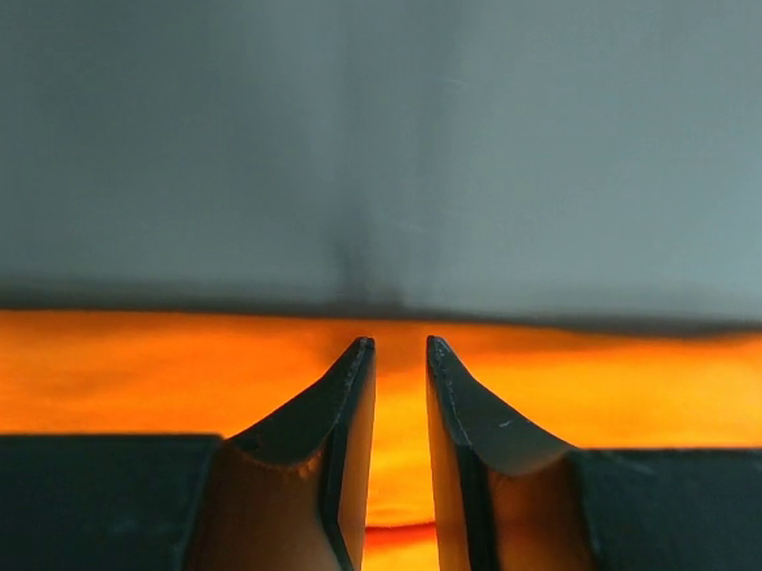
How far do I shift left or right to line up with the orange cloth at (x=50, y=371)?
left 93 millimetres
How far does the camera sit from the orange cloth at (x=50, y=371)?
about 135 millimetres
